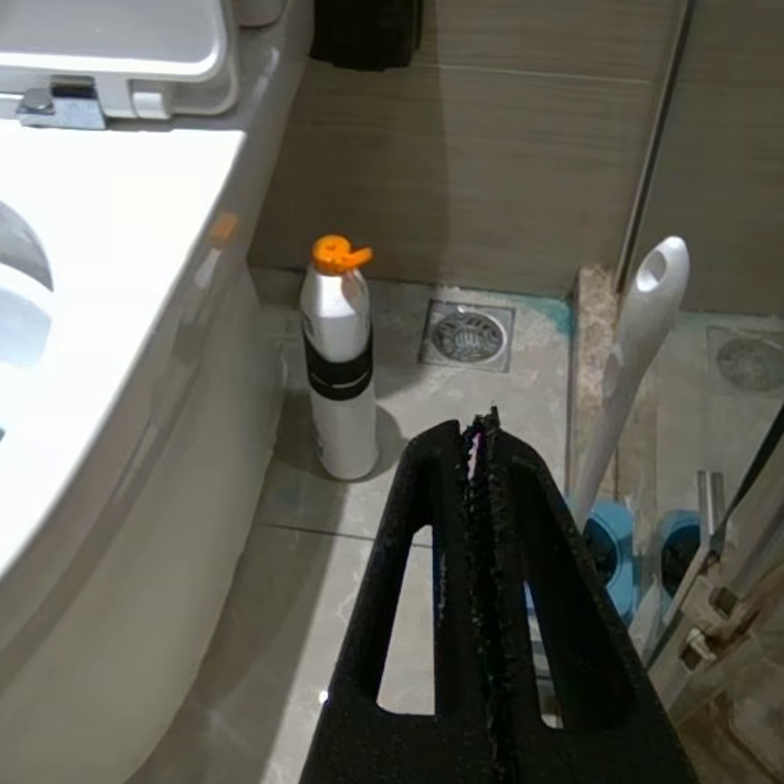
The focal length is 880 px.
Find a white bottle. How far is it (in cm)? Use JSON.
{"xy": [336, 294], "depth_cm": 68.8}
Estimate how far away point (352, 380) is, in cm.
75.6
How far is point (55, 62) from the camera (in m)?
0.519
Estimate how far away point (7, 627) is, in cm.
39.5
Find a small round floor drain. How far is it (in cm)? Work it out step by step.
Position in the image: (465, 335)
Edges: (431, 336), (503, 336)
Size in the image = 503 - 431 = 72 px
Actual size ≈ 7.9 cm
Distance from the camera = focal length × actual size / size in the image = 880 × 7.9 / 72 = 96.6 cm
